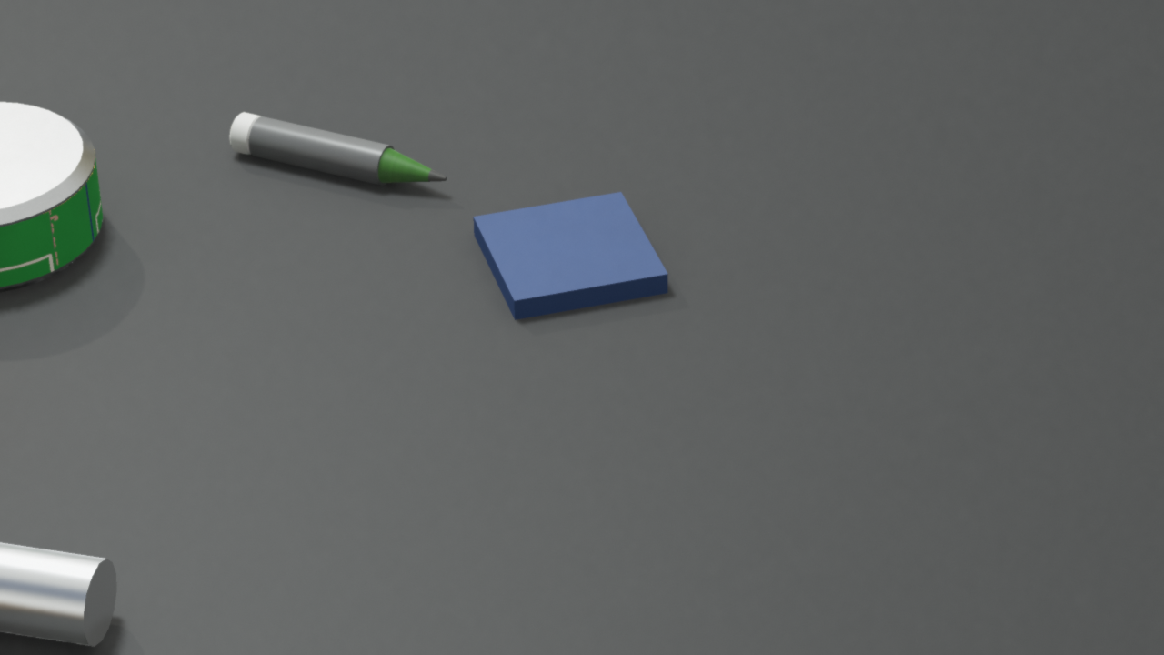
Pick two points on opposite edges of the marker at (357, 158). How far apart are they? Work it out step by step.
Physical size ≈ 8.9 cm
Edges: (230, 130), (446, 178)
Size in the image = √((446 - 230)² + (178 - 130)²) = 221 px
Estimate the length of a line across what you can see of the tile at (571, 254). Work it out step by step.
Physical size ≈ 6.0 cm
Edges: (490, 269), (648, 241)
Size in the image = √((648 - 490)² + (269 - 241)²) = 160 px
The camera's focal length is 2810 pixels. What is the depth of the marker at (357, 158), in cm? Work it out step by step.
Depth = focal length × physical size / size in the image = 2810 × 8.9 / 221 = 113.2 cm
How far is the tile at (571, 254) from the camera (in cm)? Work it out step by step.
Depth = focal length × physical size / size in the image = 2810 × 6.0 / 160 = 105.4 cm
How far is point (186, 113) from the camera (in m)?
1.119
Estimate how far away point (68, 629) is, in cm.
84.7
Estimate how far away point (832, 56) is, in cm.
115.1
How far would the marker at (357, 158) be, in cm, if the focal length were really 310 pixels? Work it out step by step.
Depth = focal length × physical size / size in the image = 310 × 8.9 / 221 = 12.5 cm
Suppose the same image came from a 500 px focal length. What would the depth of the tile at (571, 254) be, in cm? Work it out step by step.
Depth = focal length × physical size / size in the image = 500 × 6.0 / 160 = 18.8 cm
